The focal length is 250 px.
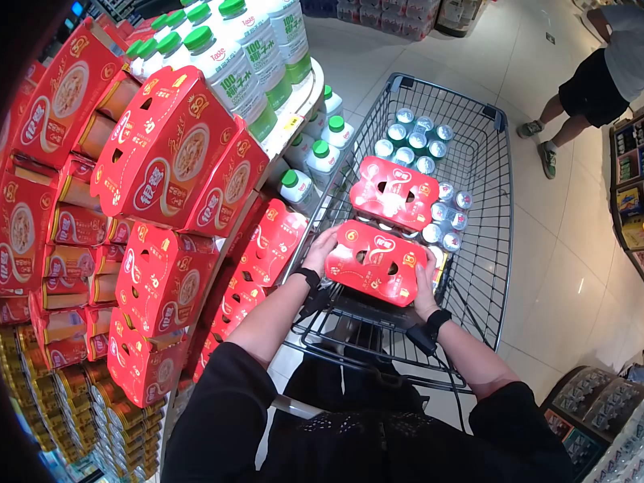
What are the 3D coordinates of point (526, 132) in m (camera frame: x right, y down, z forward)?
(1.423, -0.831, 1.197)

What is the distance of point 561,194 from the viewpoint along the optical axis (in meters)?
1.14

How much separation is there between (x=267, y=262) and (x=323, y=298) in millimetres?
169

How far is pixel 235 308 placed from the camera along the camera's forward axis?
1.930 ft

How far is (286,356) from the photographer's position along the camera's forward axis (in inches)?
53.95

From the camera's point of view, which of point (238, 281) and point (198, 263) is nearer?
point (198, 263)

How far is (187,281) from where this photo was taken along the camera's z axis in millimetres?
372

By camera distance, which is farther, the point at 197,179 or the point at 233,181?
the point at 233,181

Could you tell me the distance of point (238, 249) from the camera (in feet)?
1.95

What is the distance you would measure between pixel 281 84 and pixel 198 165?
255 mm

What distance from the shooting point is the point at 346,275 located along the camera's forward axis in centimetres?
49.3

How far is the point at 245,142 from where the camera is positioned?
0.35 metres

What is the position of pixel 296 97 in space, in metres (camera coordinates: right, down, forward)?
(-0.064, -0.306, 0.465)

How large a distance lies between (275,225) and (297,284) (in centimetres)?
20.6

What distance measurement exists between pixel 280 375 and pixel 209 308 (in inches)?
35.35

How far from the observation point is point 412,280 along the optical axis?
47.7 cm

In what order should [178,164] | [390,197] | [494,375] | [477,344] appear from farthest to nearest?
1. [390,197]
2. [477,344]
3. [494,375]
4. [178,164]

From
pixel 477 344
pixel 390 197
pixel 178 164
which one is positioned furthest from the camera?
pixel 390 197

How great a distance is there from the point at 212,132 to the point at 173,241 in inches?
6.52

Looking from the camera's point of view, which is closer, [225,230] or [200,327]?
[225,230]

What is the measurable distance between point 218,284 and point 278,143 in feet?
1.28

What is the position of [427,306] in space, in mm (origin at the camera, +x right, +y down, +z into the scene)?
(213, 133, 465)

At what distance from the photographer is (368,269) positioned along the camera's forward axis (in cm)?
49.0
